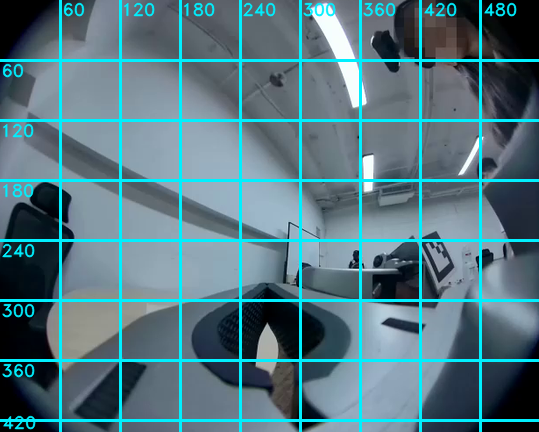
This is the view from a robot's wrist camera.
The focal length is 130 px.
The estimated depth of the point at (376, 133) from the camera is 194 centimetres.
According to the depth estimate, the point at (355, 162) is 262 centimetres from the camera.
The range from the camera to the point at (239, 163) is 144 centimetres.
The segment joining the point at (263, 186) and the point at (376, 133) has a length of 253 centimetres.
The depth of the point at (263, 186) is 176 centimetres.
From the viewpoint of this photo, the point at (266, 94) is 136 centimetres away.
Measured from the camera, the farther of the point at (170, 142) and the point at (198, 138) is the point at (198, 138).
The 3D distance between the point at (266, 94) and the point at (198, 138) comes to 110 centimetres.
